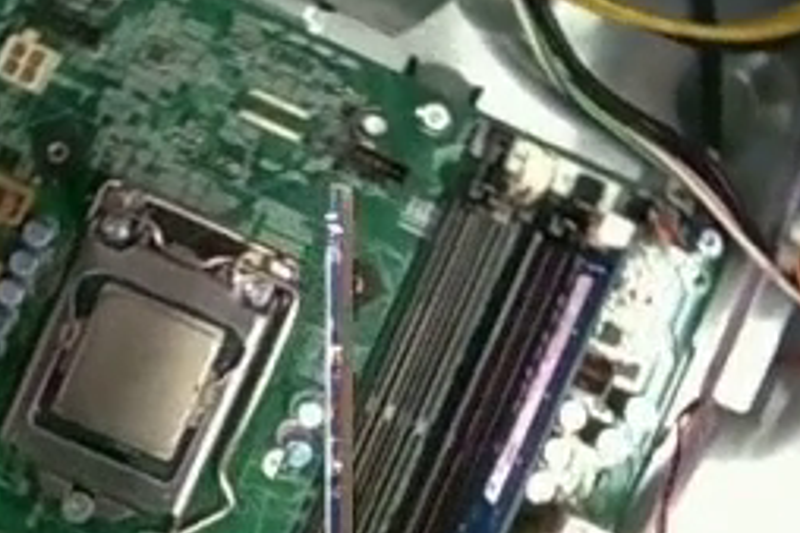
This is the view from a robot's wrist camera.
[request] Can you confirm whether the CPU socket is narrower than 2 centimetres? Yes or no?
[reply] No
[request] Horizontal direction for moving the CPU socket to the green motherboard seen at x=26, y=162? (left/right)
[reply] left
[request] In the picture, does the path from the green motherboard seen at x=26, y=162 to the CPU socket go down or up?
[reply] down
